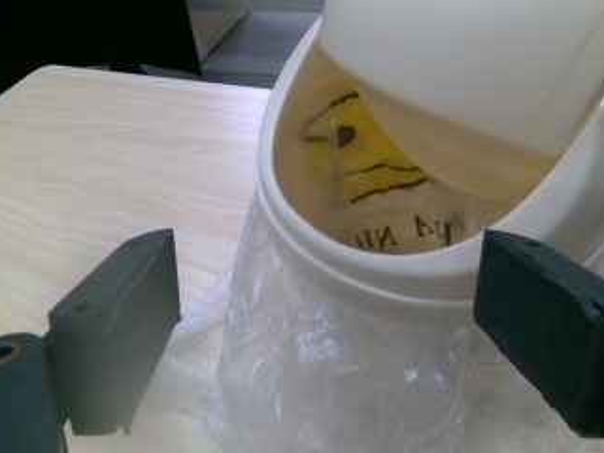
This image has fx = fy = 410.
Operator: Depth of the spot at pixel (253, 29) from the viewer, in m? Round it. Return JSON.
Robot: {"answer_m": 1.79}
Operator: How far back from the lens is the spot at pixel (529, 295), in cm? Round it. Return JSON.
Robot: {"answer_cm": 8}
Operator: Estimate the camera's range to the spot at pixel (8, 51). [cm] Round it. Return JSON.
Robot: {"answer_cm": 98}
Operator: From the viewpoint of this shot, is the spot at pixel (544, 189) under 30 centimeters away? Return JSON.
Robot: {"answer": true}
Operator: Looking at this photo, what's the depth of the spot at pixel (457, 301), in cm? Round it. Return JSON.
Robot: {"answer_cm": 12}
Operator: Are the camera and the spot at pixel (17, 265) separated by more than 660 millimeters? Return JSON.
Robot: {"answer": false}
